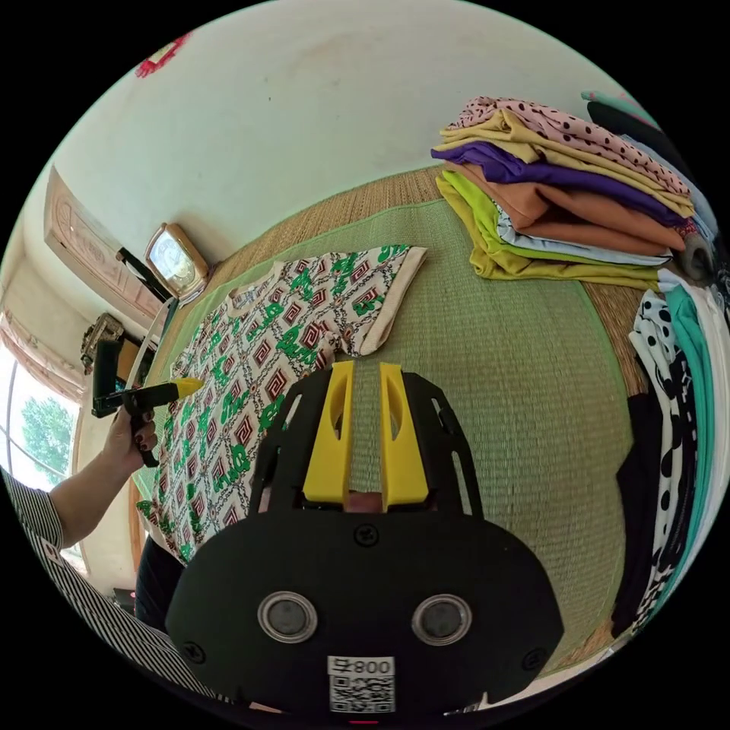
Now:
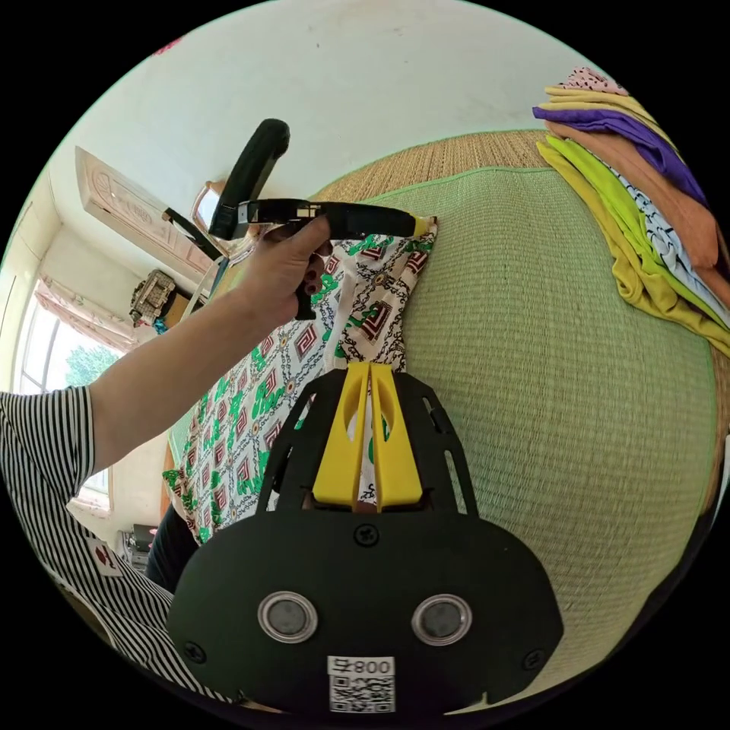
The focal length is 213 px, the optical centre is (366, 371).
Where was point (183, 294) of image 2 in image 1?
[131, 340]
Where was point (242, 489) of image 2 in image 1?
[218, 486]
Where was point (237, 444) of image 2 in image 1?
[209, 450]
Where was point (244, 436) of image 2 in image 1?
[215, 440]
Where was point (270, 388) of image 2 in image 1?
[235, 395]
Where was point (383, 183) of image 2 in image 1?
[316, 227]
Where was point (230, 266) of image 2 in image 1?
[180, 307]
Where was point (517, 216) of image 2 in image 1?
[408, 242]
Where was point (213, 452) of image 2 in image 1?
[185, 469]
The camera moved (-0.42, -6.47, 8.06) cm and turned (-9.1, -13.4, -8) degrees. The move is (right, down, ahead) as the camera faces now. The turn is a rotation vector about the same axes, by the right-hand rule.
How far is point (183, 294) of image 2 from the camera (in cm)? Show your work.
Match in image 1: (131, 340)
Lens distortion: too large to triangulate
Depth ≈ 195.5 cm
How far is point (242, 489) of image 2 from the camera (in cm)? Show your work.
Match in image 1: (218, 486)
Lens distortion: too large to triangulate
Depth ≈ 24.6 cm
